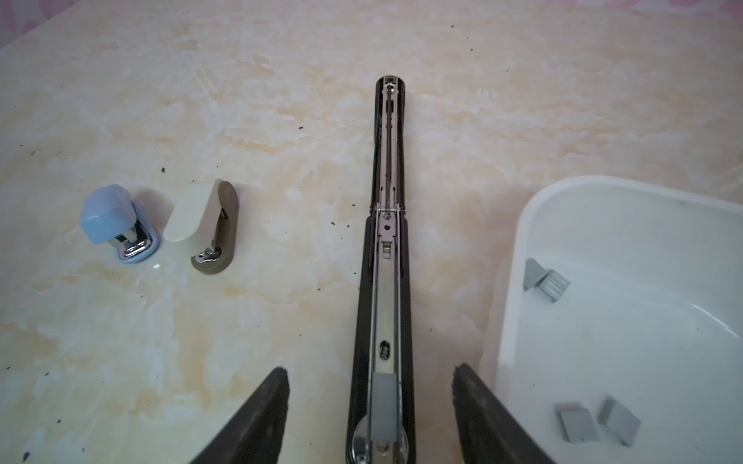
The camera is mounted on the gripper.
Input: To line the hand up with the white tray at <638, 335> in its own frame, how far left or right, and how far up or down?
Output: right by 16.5 centimeters / down by 3.5 centimeters
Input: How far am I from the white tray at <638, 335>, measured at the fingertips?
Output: roughly 17.6 centimeters
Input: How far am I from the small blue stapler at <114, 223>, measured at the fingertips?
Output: roughly 19.6 centimeters
